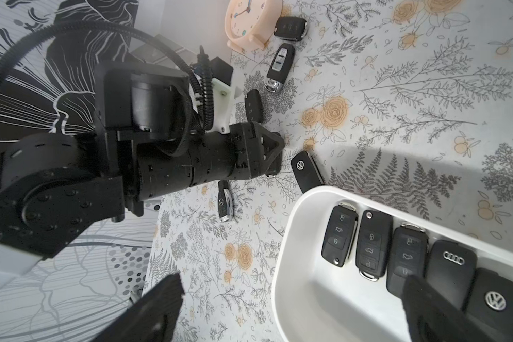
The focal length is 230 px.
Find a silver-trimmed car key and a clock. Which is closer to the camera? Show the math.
Silver-trimmed car key: pixel (341, 225), depth ~ 27.1 cm
Clock: pixel (252, 14), depth ~ 43.1 cm
Depths: 27.1 < 43.1
Closer to the camera: silver-trimmed car key
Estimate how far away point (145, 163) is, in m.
0.210
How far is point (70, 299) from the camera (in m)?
0.547
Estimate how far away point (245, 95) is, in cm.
42.7
